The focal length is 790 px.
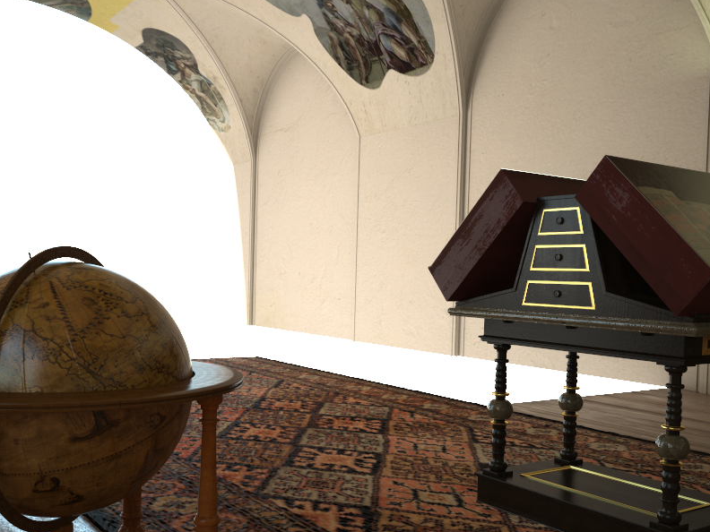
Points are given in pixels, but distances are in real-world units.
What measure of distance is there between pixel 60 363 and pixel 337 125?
1518cm

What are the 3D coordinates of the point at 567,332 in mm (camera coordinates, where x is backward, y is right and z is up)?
(-4199, 1130, -356)

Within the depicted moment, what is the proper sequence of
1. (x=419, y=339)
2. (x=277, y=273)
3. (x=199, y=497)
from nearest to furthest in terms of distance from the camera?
(x=199, y=497), (x=419, y=339), (x=277, y=273)

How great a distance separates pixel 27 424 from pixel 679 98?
391 inches

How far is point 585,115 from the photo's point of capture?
11712 mm

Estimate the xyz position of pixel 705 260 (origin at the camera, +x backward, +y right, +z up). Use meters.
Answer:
(-3.34, 1.49, 0.02)

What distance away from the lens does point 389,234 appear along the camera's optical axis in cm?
1544

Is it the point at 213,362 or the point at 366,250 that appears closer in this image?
the point at 213,362

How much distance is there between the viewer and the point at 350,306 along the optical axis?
16.7 m

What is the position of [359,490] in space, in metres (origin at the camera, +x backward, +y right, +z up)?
(-4.89, 0.03, -1.40)

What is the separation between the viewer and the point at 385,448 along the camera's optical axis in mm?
6130

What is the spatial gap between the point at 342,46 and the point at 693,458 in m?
11.3

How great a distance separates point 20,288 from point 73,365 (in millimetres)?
341

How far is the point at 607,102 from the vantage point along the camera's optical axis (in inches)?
449

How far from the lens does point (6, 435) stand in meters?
2.43

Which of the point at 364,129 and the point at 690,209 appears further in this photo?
the point at 364,129

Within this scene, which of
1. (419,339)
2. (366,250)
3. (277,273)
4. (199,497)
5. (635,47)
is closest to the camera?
(199,497)

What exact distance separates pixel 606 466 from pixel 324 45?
11801 mm

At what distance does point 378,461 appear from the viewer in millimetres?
5637

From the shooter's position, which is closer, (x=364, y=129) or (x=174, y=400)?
(x=174, y=400)

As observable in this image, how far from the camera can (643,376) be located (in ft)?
35.1

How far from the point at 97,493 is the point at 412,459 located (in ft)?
11.4

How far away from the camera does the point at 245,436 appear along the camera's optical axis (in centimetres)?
643
